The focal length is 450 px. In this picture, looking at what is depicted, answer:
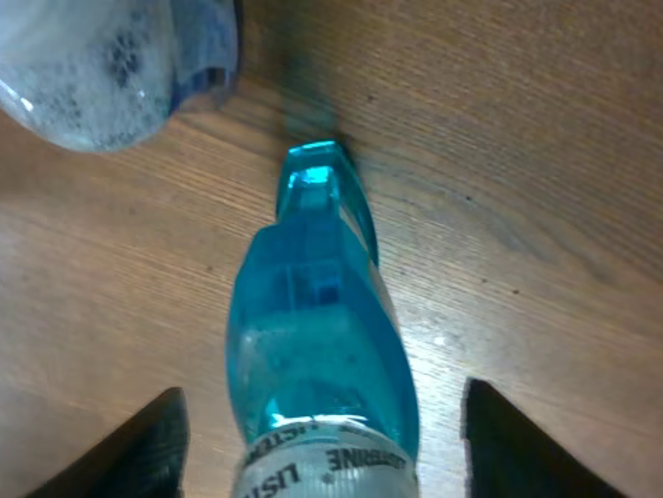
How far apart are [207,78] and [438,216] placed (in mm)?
124

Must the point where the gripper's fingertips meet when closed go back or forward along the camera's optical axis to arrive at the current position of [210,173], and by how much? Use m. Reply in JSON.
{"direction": "forward", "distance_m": 0.107}

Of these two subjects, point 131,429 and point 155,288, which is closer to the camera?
point 131,429

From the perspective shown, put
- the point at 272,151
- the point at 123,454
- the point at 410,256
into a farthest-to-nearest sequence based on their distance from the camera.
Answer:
the point at 410,256, the point at 272,151, the point at 123,454

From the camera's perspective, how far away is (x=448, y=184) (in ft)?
0.68

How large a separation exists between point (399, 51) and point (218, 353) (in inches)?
6.82

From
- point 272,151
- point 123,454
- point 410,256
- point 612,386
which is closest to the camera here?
point 123,454

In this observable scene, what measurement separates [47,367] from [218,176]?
15.3 centimetres

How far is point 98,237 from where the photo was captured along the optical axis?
21.3cm

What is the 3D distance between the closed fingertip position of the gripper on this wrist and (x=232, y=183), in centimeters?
13.3

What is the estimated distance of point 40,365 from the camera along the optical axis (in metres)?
0.24

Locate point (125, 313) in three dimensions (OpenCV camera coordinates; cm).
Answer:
(-10.9, 3.4, 23.0)

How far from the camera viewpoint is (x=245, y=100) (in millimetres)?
190

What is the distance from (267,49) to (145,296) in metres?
0.14

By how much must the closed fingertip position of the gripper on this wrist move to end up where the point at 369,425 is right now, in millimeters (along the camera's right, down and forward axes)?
(11, -6, -21)

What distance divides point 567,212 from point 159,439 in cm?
20.0

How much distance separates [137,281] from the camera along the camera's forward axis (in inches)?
8.78

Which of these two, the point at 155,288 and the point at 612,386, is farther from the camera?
the point at 612,386

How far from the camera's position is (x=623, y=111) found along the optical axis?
0.20m

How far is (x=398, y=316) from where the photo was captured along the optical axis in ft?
0.77

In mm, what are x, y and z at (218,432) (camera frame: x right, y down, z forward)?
(-67, 109, 264)

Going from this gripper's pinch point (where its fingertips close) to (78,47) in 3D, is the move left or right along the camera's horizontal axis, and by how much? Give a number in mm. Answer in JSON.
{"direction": "left", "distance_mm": 44}

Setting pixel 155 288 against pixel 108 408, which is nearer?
pixel 155 288

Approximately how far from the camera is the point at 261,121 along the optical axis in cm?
19.3

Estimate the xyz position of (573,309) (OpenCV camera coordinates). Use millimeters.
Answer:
(123, 31, 234)

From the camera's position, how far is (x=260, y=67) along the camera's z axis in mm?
185

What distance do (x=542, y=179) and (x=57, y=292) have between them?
24.4 centimetres
